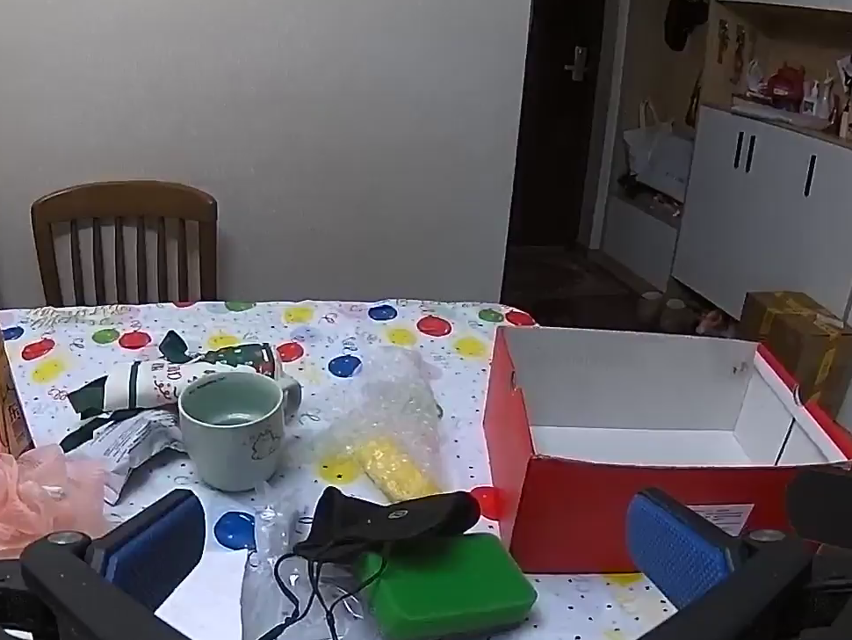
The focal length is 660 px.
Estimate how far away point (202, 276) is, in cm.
139.2
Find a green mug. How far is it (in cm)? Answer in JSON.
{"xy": [231, 430], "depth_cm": 48.7}
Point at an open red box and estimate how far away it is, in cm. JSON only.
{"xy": [565, 509], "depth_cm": 43.7}
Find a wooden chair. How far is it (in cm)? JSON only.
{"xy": [125, 202], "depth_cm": 133.6}
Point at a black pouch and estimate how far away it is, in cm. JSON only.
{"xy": [398, 522], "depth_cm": 41.4}
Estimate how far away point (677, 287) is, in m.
2.834
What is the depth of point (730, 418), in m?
0.645
